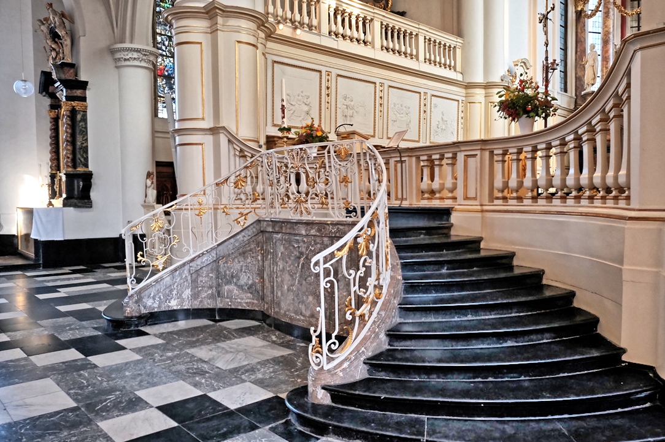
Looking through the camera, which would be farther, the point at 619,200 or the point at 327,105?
the point at 327,105

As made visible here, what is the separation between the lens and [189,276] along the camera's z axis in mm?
5547

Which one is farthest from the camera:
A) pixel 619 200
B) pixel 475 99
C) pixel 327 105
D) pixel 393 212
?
pixel 475 99

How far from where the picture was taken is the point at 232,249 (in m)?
5.46

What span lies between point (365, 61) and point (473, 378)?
746cm

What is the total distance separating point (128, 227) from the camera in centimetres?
539

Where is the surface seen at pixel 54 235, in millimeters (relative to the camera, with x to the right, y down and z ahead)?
(-5520, 280, 9914)

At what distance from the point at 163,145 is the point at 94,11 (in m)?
3.22

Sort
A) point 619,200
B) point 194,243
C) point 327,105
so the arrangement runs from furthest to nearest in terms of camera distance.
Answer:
point 327,105
point 194,243
point 619,200

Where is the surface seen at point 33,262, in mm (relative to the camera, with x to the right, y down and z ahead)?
(-6042, 830, 10094)

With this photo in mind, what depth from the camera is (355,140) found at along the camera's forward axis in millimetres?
4258

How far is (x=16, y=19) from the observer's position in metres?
11.8

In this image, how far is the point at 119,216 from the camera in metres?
10.6

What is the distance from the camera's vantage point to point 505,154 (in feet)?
16.2

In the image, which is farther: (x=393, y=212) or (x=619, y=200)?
(x=393, y=212)

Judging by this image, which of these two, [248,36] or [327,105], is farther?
[327,105]

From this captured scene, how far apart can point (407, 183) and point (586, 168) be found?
2.33 meters

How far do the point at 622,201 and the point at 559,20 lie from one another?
13.5m

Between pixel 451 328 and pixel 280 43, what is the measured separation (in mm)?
6080

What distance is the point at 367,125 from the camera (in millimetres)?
9555

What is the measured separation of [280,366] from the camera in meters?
3.96

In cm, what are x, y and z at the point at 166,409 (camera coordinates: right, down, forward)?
(-105, 119, 317)

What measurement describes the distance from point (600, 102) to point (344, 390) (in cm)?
275
